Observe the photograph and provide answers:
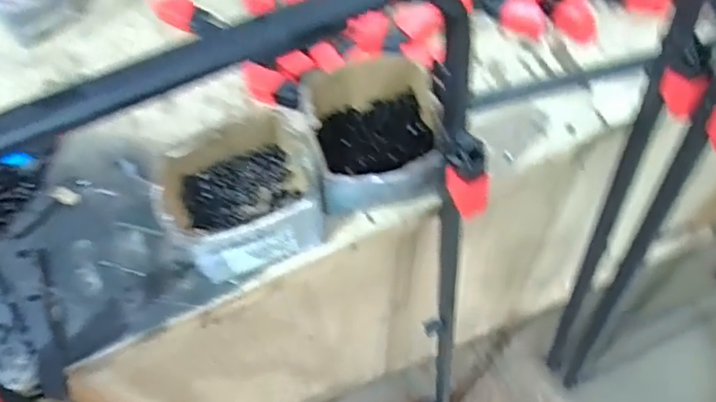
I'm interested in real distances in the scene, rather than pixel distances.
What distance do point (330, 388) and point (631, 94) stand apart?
80.5 centimetres

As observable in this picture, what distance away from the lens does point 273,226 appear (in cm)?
63.9

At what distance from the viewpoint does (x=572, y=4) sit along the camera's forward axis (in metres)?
0.867

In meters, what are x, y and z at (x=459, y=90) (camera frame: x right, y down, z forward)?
(0.087, -0.095, 0.546)

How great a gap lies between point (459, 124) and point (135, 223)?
38.6 centimetres

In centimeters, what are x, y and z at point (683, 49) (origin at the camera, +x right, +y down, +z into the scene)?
(34.3, -16.0, 67.2)

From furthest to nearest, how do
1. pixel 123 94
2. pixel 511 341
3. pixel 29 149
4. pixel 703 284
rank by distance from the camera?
pixel 703 284, pixel 511 341, pixel 29 149, pixel 123 94

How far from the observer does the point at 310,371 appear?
1.108 metres

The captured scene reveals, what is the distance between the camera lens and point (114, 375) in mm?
768

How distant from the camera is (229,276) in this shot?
68.2 centimetres

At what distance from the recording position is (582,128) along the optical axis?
799 mm

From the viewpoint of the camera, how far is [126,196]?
29.01 inches

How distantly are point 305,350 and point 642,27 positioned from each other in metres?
0.682

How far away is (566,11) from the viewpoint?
867mm

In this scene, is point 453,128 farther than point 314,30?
Yes

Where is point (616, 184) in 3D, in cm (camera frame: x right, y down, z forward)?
(36.2, -2.4, 89.4)

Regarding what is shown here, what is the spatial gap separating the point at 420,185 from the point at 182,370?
1.342ft

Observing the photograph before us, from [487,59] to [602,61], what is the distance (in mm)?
149

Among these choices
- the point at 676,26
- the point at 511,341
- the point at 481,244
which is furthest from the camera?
the point at 511,341

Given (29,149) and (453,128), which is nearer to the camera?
(453,128)

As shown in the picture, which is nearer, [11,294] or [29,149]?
[11,294]

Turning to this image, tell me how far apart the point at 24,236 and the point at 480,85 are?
22.37 inches

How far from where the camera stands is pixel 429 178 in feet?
2.309
